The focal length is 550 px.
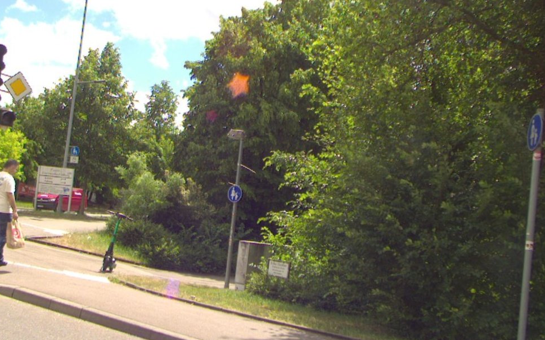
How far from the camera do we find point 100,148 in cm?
2564

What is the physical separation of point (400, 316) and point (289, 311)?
7.27 ft

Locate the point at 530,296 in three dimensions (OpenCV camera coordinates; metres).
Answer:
(2.88, 1.40, 6.81)

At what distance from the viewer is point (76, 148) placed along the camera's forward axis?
2421 cm

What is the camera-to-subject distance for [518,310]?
8114mm

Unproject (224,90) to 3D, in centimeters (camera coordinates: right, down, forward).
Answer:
(-212, -334, 2428)

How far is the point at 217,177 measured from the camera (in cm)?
2445

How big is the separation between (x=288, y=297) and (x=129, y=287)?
3939mm

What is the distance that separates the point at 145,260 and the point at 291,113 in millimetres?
8122

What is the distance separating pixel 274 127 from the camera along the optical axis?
73.8 ft

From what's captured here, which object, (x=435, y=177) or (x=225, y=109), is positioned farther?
(x=225, y=109)

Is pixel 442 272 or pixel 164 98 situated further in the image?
pixel 164 98

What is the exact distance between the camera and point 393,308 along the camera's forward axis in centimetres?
828

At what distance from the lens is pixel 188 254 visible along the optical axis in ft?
63.3

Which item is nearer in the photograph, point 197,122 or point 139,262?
point 139,262

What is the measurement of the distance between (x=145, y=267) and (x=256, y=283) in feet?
20.2

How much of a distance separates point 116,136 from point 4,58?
58.2 feet

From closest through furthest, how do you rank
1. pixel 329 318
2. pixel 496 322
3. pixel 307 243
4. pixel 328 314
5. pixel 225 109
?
pixel 496 322 < pixel 329 318 < pixel 328 314 < pixel 307 243 < pixel 225 109

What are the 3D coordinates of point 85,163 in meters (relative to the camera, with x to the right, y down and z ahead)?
(-8.98, -0.31, 25.64)

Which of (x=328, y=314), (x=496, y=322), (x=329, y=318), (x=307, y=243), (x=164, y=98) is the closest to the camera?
(x=496, y=322)

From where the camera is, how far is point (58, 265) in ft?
34.0

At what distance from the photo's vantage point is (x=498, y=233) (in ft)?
26.8

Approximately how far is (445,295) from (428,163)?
5.94ft
